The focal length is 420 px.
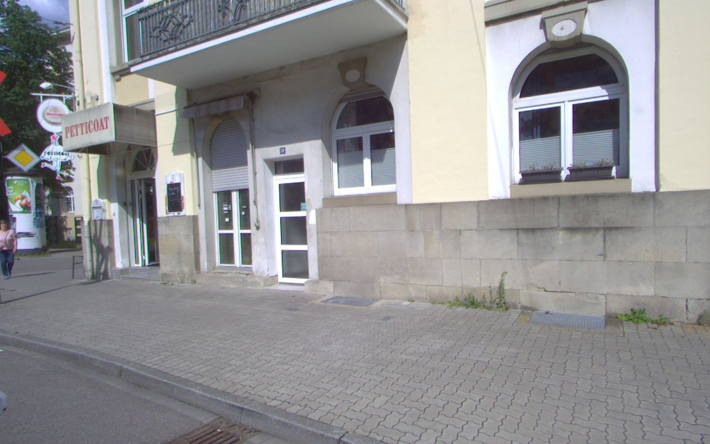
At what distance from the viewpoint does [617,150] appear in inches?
218

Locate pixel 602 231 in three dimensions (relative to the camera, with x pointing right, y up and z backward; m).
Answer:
(3.17, -0.12, -5.17)

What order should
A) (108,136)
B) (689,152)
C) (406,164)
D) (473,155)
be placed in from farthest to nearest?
1. (108,136)
2. (406,164)
3. (473,155)
4. (689,152)

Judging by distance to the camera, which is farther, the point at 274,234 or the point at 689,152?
the point at 274,234

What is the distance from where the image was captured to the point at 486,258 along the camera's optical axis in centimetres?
594

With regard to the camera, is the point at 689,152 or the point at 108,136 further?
the point at 108,136

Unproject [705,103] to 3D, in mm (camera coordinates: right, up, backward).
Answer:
(4071, 1324, -4667)

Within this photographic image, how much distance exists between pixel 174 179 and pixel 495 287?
740 cm

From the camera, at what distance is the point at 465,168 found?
242 inches

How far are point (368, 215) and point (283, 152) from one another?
2.26 meters

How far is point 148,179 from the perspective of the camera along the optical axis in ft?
37.4

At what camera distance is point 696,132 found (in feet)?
15.5

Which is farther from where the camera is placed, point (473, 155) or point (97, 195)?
point (97, 195)

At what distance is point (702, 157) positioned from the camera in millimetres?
4700

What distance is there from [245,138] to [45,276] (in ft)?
28.5

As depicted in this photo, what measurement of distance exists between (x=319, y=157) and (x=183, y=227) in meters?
3.88

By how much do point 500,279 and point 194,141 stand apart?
7.07 meters

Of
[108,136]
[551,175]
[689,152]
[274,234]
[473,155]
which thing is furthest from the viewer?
[108,136]

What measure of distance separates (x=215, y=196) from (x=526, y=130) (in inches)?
262

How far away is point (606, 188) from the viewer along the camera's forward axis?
5253 millimetres

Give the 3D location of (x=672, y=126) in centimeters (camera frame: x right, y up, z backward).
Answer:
(381, 110, -483)

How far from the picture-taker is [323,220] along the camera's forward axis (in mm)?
7428

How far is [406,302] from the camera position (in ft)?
21.5
